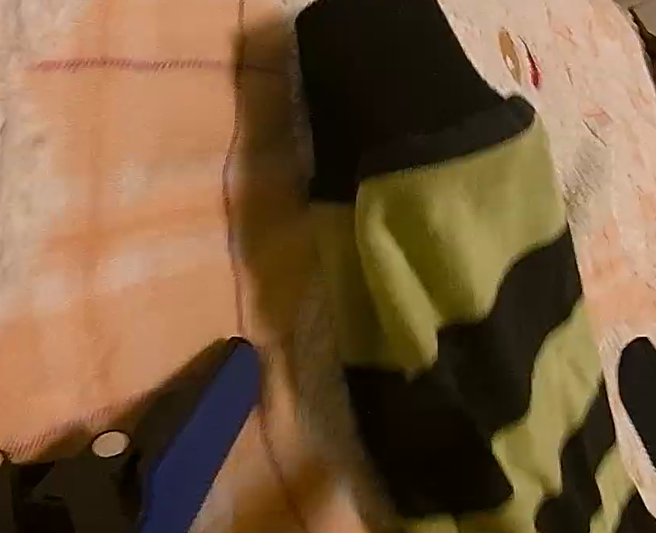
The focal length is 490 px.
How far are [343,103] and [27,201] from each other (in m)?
0.083

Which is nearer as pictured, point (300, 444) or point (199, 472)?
point (199, 472)

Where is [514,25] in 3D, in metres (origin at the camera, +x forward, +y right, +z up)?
(0.281, 0.120, 0.163)

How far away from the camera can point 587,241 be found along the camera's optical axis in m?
0.260

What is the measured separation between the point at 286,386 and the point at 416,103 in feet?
0.264

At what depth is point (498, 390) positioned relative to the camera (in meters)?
0.110

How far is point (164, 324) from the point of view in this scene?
11.1cm

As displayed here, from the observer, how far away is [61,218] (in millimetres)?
99

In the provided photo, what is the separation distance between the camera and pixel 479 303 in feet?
0.356

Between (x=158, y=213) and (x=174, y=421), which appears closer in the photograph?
(x=174, y=421)

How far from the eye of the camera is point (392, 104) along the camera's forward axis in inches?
4.59

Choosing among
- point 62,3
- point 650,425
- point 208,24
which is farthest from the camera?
point 208,24

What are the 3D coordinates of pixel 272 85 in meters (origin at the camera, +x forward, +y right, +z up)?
(0.145, -0.019, 0.056)

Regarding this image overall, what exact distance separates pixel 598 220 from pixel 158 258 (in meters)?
0.275

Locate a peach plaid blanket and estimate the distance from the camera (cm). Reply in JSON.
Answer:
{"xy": [43, 70], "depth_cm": 9.9}

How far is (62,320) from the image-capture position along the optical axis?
9.5 cm

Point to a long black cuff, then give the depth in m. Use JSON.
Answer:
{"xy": [381, 70], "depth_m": 0.118}

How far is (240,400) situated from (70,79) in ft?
0.283

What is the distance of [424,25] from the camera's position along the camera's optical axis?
0.119 meters
